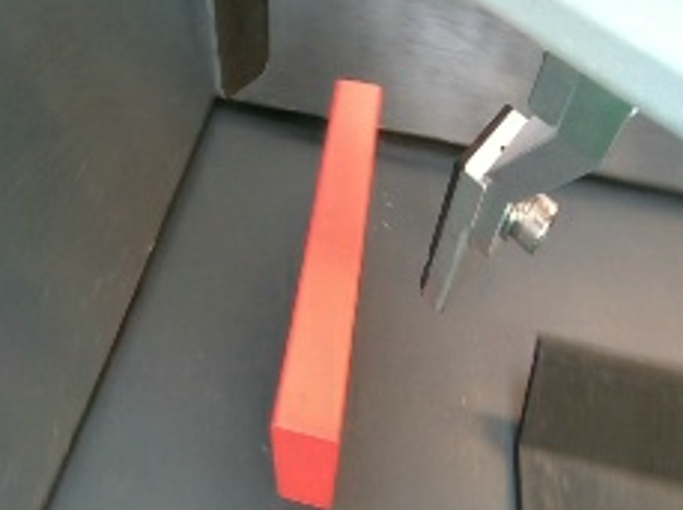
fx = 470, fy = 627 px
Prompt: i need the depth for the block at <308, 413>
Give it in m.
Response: Depth: 0.166 m.

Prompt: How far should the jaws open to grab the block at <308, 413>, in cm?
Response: Best guess: 2.3 cm.

